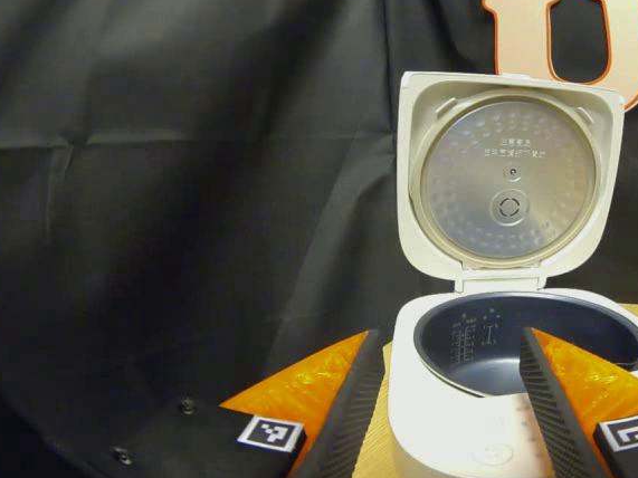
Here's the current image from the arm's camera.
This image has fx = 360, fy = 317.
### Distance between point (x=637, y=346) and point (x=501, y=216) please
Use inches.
8.0 inches

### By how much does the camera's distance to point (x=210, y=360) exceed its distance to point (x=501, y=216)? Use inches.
11.7 inches

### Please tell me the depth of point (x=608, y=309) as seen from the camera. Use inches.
10.0 inches

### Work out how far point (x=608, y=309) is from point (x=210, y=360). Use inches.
24.9 inches

